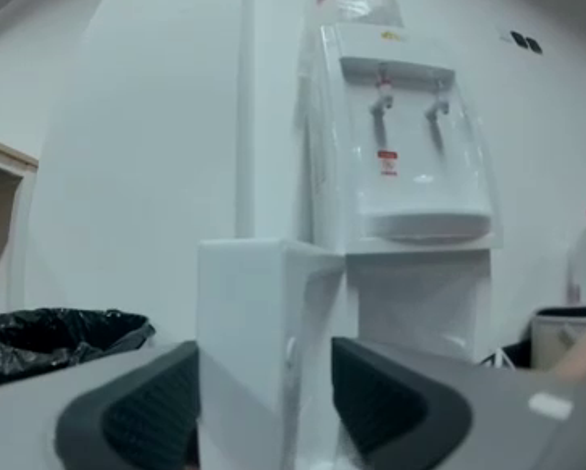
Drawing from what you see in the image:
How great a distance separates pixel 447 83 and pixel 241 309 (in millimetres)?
570

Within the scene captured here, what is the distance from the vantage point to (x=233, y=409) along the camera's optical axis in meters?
0.080

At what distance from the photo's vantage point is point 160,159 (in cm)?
39.8

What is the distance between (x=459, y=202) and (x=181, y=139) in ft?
1.686

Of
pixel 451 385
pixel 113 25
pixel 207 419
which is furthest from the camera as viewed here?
pixel 113 25

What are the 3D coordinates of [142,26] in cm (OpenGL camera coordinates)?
(-38.2, 56.3, -44.3)

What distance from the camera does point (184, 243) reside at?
15.05 inches

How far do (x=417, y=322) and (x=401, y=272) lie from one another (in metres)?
0.106

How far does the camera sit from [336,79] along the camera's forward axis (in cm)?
37.7

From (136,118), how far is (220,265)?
0.504 metres

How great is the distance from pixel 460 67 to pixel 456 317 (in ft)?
1.610

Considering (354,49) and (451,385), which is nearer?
(451,385)

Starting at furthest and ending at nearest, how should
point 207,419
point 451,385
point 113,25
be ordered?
point 113,25
point 207,419
point 451,385

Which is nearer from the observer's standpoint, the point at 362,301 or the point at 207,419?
the point at 207,419

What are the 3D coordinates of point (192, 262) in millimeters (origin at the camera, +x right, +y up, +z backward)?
(-165, -47, -380)

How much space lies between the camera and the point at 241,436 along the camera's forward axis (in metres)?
0.078

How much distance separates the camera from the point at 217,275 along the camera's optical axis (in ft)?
0.282

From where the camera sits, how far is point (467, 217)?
337 millimetres

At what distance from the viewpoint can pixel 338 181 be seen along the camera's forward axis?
1.169ft

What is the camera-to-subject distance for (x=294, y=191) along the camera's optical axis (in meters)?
0.653

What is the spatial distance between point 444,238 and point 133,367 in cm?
40.5

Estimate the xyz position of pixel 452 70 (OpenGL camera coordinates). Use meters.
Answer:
(0.331, 0.320, -0.394)
